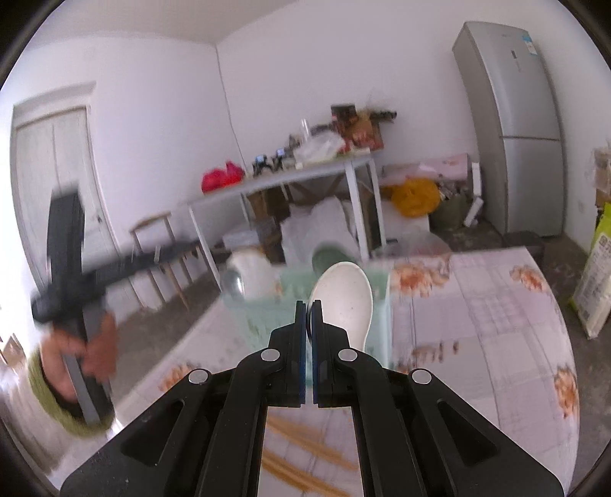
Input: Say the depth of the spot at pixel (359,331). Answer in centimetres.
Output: 13.4
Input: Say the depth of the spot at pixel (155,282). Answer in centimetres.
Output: 153.6
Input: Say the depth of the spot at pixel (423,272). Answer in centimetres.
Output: 45.2
